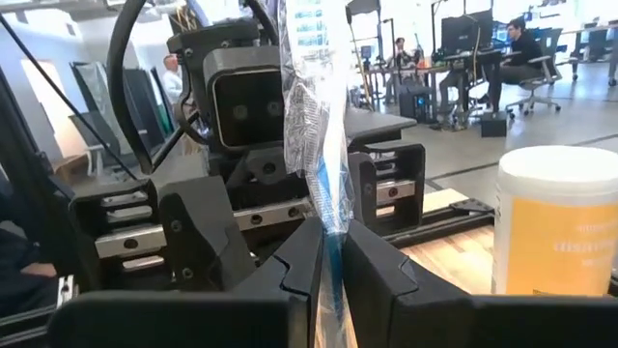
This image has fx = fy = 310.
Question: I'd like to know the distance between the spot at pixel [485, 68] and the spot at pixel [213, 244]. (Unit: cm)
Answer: 486.4

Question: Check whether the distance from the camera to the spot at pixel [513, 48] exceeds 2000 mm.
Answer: yes

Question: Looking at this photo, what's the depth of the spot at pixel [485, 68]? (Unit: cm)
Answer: 411.2

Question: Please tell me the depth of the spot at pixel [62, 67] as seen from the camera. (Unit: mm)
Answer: 4057

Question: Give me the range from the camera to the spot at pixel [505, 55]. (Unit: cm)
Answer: 412.4

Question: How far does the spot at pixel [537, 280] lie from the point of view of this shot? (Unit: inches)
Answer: 13.3

